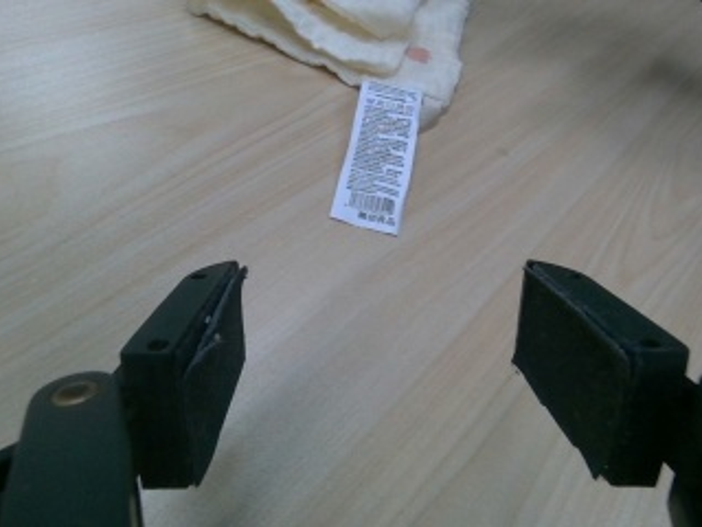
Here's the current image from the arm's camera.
What's the extra depth of the spot at pixel (374, 244) beyond the spot at pixel (259, 398)? I need it in inches. Roughly is fine. Reply in plain English.
Answer: Estimated 2 in.
Relative to the camera, is the spot at pixel (121, 279) farther off than the spot at pixel (457, 176)?
Answer: no
What's the as-the-crow-flies distance from the spot at pixel (259, 398) to the spot at pixel (457, 176)? I need it in inches. Roughly is fine. Reply in plain English.
Answer: Around 5 in.
For this image, determine the depth of the spot at pixel (367, 91). I need it in inches. Roughly is fine. Reply in plain English.
Answer: About 9 in from the camera.
